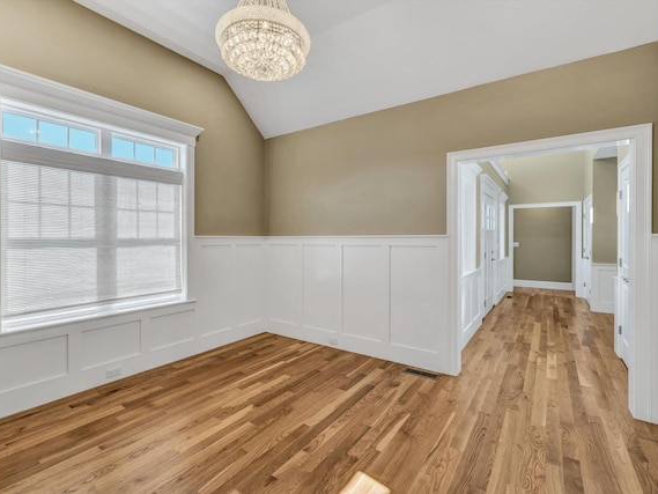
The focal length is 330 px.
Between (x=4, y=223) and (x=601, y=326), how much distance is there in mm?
7385

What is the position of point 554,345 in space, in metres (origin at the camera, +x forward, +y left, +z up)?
(4.26, -2.88, -1.26)

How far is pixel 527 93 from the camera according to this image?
2.92 meters

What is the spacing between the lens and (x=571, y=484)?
1.86 meters

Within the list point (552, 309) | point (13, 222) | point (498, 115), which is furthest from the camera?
point (552, 309)

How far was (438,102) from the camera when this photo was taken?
11.0 feet

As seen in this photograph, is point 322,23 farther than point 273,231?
No

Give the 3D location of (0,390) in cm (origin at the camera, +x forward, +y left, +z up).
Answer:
(238, 249, -109)

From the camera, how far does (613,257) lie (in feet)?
20.4

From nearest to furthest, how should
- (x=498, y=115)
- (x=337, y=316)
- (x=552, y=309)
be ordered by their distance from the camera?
1. (x=498, y=115)
2. (x=337, y=316)
3. (x=552, y=309)

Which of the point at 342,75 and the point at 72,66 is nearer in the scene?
the point at 72,66

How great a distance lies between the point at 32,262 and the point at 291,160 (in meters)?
3.00

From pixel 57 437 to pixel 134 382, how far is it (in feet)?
2.81

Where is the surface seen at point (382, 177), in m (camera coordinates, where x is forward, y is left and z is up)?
(3.73, -0.60, 0.79)

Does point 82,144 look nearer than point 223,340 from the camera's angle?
Yes

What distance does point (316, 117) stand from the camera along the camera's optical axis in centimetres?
413

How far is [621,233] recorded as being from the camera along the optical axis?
4.24m

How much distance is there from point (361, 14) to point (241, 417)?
3.58 meters

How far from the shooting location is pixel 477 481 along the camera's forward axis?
1.87m

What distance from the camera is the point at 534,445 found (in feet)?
7.22

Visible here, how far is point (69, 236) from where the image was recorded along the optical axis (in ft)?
9.16

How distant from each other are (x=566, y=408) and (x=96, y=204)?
442 centimetres

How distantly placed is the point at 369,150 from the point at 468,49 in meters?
1.34
